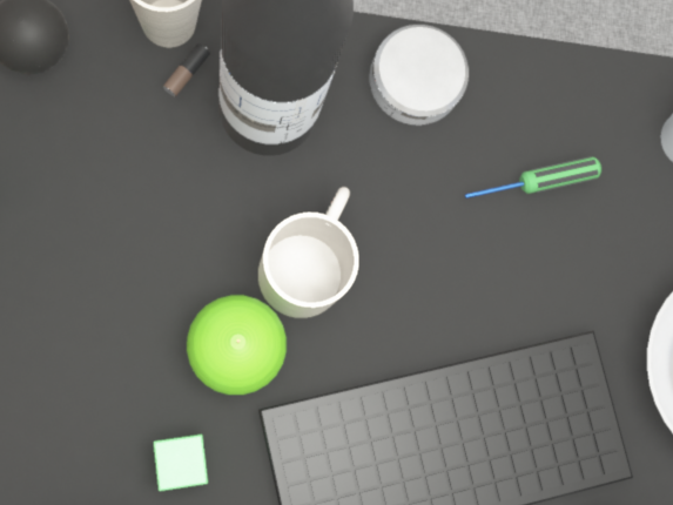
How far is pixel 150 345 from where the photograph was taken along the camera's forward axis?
2.804 ft

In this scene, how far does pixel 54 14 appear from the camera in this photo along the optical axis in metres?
0.83

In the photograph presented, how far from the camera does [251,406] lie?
2.812ft

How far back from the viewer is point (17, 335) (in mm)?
843

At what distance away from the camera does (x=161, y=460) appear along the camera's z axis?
80.4 cm

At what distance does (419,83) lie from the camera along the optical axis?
2.900 feet

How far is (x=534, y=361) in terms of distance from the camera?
876mm

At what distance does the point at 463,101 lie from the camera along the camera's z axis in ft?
3.03

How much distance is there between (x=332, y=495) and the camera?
0.84m
